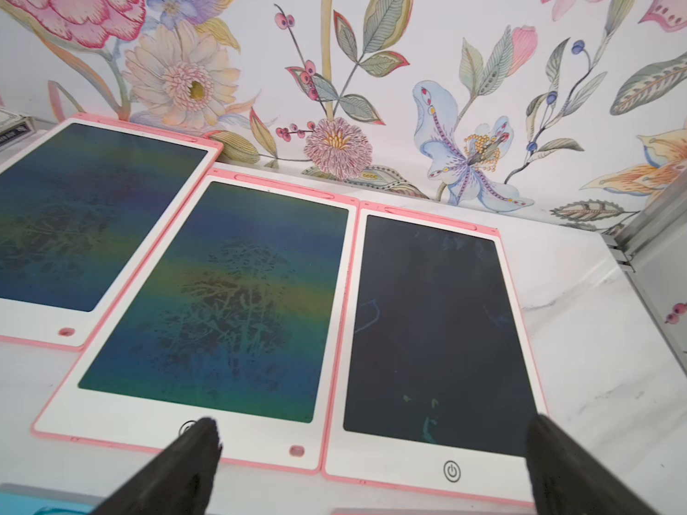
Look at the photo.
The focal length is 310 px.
How far do the fingertips need to slide left or right to match up with the pink-framed writing tablet @ (436, 404)?
5.5 cm to the right
Along the approach axis only, how far from the fingertips to the pink-framed writing tablet @ (436, 404)?
12.2 cm
